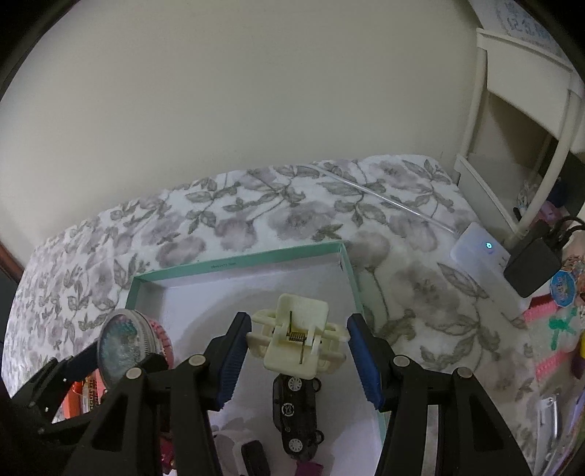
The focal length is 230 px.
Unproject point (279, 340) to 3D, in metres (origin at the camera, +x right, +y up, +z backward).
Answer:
(-0.008, -0.036, -0.094)

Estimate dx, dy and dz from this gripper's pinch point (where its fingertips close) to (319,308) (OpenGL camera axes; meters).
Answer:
(0.009, 0.014, 0.032)

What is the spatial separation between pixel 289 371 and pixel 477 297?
0.214 m

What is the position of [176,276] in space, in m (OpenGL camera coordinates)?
(-0.128, -0.019, -0.215)

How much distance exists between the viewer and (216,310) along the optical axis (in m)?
0.206

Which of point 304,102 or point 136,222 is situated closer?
point 304,102

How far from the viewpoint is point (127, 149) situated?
0.293 metres

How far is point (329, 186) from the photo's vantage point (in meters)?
0.294

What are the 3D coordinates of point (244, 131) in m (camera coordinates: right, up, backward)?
(-0.082, 0.200, -0.308)

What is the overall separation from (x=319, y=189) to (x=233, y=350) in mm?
248

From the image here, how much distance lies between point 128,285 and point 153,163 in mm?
231

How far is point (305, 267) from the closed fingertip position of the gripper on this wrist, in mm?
95

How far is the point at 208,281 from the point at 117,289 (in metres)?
0.157

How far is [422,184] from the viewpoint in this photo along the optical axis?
28.3 centimetres

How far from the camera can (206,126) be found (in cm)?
29.3

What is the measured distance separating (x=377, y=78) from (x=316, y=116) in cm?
11.7

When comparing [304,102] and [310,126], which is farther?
[310,126]

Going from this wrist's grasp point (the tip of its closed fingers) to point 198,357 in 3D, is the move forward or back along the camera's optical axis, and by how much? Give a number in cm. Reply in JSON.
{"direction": "back", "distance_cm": 5.3}

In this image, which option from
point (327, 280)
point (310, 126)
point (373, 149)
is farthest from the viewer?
point (373, 149)

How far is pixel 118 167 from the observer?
12.41 inches

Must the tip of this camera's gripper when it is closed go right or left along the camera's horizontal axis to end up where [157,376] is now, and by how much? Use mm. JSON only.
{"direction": "left", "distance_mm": 56}

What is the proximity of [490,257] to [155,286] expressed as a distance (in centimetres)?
37.0

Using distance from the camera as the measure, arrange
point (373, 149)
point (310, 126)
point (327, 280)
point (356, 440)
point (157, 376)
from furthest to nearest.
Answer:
1. point (373, 149)
2. point (310, 126)
3. point (327, 280)
4. point (356, 440)
5. point (157, 376)

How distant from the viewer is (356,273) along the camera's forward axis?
0.704 feet

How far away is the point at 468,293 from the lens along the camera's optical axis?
183 millimetres

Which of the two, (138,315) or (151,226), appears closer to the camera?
(138,315)

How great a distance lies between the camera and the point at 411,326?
0.580 ft
